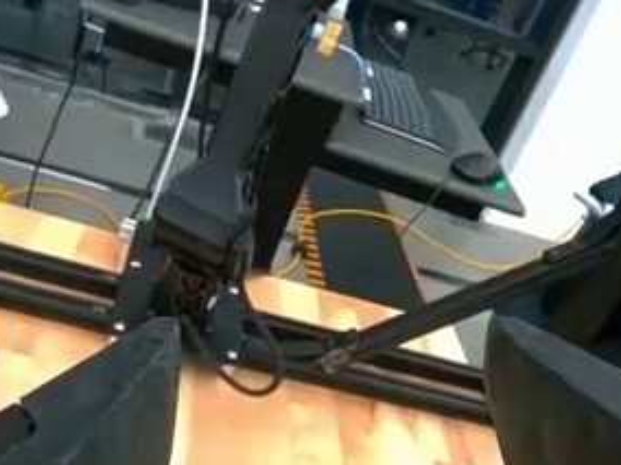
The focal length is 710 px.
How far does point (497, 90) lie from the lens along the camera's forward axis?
127.20 inches

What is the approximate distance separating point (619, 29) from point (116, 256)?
2.592 metres

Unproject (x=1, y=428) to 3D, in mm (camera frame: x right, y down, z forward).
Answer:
(-30, 19, 66)

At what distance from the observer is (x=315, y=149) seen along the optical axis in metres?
1.134

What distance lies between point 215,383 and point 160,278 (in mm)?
109

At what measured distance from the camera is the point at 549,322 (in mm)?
688

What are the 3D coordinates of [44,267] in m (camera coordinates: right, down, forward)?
(-0.252, 0.033, 0.656)

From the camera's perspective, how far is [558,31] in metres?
2.974

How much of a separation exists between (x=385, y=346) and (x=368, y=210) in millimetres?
2088

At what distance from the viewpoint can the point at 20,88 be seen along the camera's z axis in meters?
2.777

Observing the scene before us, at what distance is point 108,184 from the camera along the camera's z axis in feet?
7.802

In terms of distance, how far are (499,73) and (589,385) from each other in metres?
3.300

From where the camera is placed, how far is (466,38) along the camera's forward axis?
3171 mm

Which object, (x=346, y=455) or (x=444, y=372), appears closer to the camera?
(x=346, y=455)

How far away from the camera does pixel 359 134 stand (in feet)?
3.841

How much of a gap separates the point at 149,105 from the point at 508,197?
7.450 feet

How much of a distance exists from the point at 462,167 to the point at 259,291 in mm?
519

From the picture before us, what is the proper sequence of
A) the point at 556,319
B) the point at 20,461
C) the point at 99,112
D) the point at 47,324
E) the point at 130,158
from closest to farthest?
the point at 20,461 → the point at 47,324 → the point at 556,319 → the point at 130,158 → the point at 99,112

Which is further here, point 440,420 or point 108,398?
point 440,420

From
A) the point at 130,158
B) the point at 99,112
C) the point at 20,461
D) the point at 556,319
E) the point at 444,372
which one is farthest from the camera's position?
the point at 99,112

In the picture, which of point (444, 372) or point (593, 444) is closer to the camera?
point (593, 444)

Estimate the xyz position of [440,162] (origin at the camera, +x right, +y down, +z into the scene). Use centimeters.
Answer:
(21.2, -11.5, 117.7)

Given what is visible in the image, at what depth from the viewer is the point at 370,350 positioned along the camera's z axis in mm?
689
